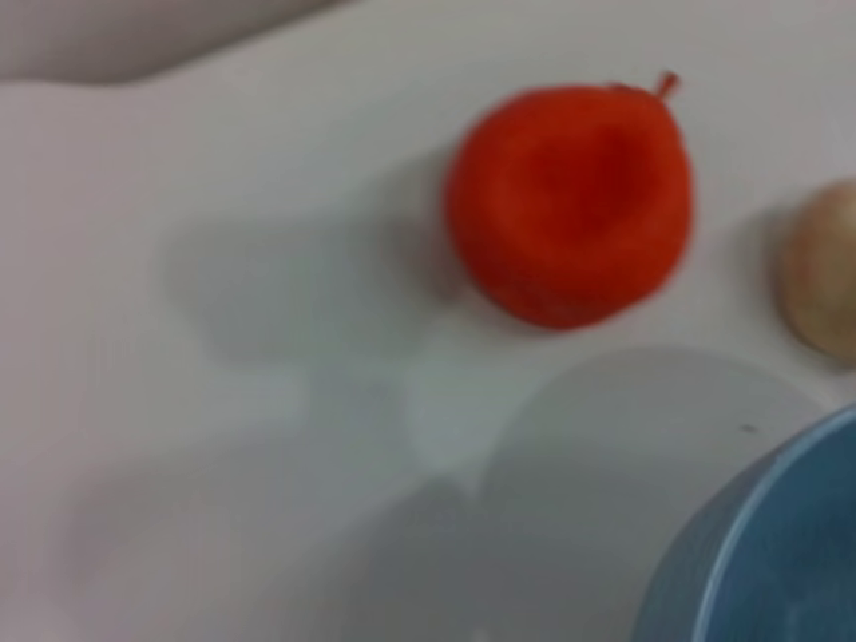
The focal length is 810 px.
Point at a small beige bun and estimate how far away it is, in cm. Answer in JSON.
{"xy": [823, 268], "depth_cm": 27.8}
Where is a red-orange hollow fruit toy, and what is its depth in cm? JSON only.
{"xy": [571, 201], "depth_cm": 25.5}
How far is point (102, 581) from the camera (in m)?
0.250
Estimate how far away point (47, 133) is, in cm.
29.9
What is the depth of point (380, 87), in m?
0.317
